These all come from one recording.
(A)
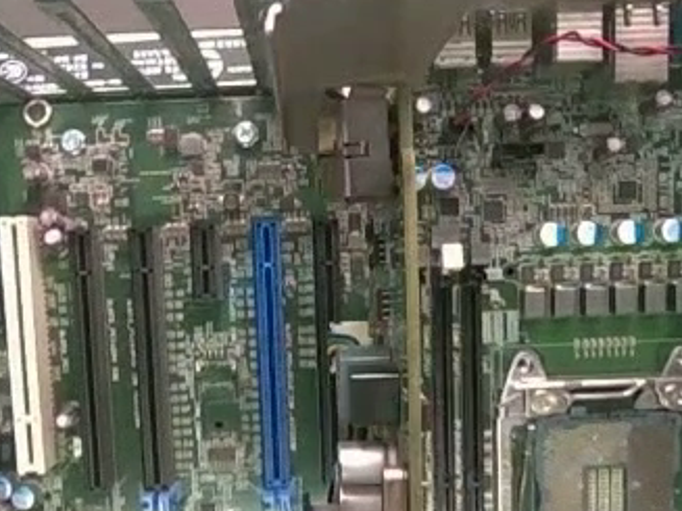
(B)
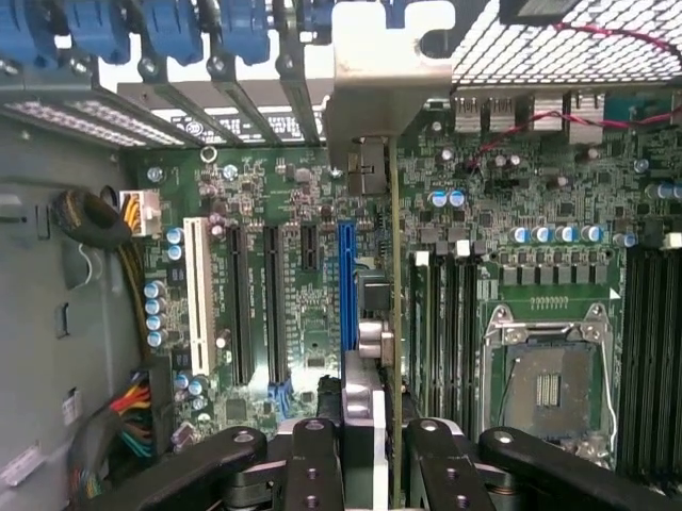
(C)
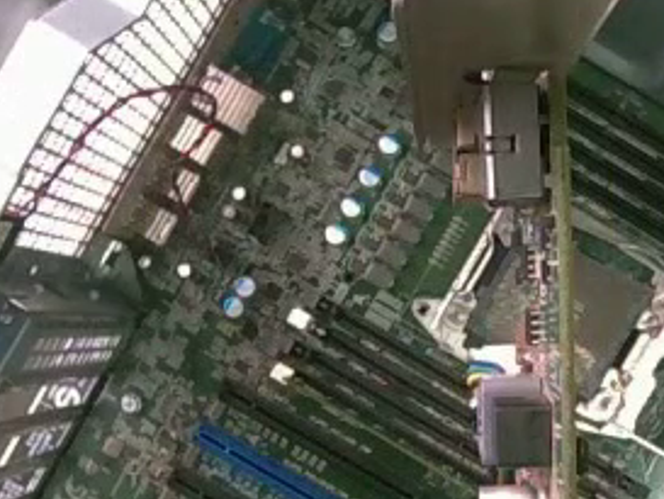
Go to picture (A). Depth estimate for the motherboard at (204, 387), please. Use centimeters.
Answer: Around 28.0 cm
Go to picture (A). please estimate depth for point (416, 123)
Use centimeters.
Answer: Around 28.6 cm
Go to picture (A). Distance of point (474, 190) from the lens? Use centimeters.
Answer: Around 28.4 cm
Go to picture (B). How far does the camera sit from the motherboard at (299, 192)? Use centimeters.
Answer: Around 23.3 cm
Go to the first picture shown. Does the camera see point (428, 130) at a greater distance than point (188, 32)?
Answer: Yep
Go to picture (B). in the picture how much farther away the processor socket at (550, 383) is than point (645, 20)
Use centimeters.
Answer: Around 12.5 cm
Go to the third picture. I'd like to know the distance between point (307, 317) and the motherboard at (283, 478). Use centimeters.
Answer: Around 6.5 cm
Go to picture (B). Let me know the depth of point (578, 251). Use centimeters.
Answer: Around 23.6 cm
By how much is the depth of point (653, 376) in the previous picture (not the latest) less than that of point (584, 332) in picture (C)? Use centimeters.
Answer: 13.1 cm
